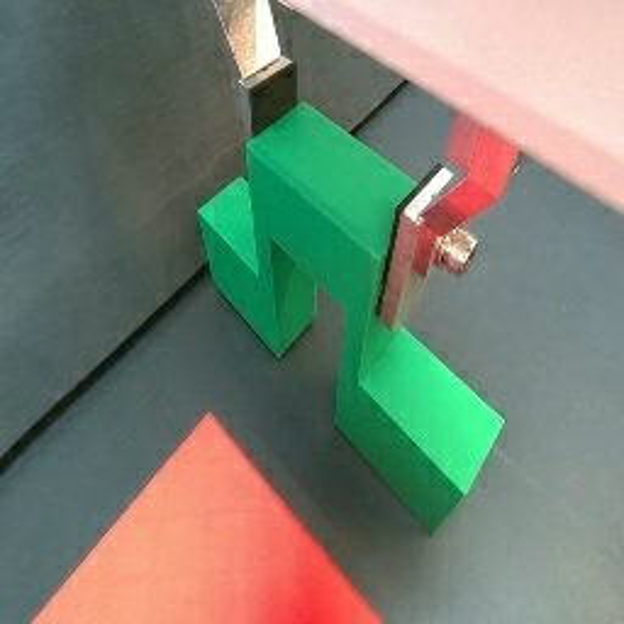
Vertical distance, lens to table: 18.2 cm
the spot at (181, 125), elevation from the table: 8.1 cm
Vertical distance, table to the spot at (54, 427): 0.0 cm
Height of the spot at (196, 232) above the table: 3.1 cm
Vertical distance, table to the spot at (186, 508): 5.5 cm
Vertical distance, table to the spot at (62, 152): 9.6 cm
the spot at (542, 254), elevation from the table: 0.0 cm
